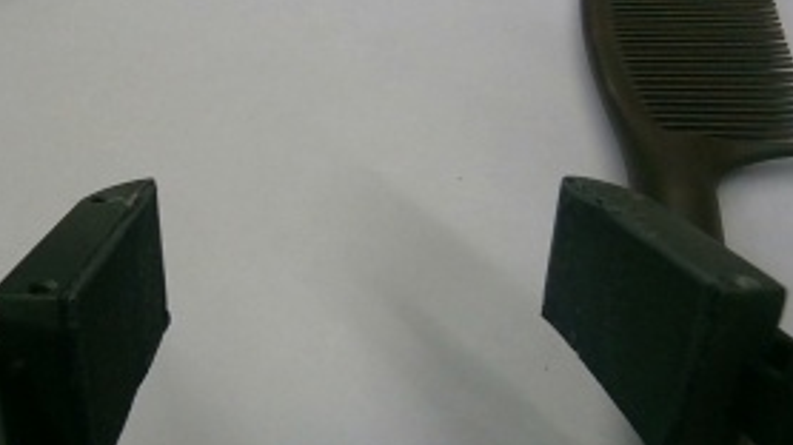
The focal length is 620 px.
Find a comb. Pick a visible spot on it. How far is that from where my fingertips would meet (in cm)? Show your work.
Where the fingertips would meet: at (361, 269), depth ~ 11.2 cm
Comb: at (703, 89), depth ~ 16.8 cm
Ahead = object depth - fingertip depth = 16.8 - 11.2 = 5.6 cm
Right of the fingertips ~ 9.7 cm
Down from the fingertips ~ -4.6 cm
Total distance = sqrt(ahead**2 + right**2 + down**2) = sqrt(5.6**2 + 9.7**2 + (-4.6)**2) = 12.1 cm
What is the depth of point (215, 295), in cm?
18.1
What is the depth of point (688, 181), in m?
0.149
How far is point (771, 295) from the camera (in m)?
0.068
